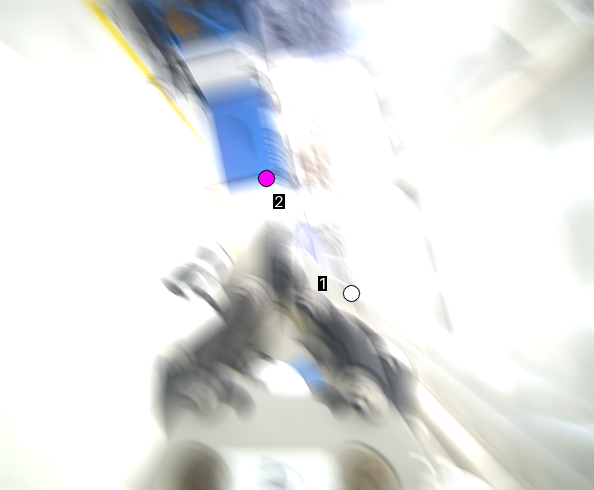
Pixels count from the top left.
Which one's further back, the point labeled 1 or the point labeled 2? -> Comparing how far the point labeled 1 and the point labeled 2 are from the camera, the farther is the point labeled 1.
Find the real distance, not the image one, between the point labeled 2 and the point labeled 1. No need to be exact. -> Going straight from the point labeled 2 to the point labeled 1 covers 8.3 metres.
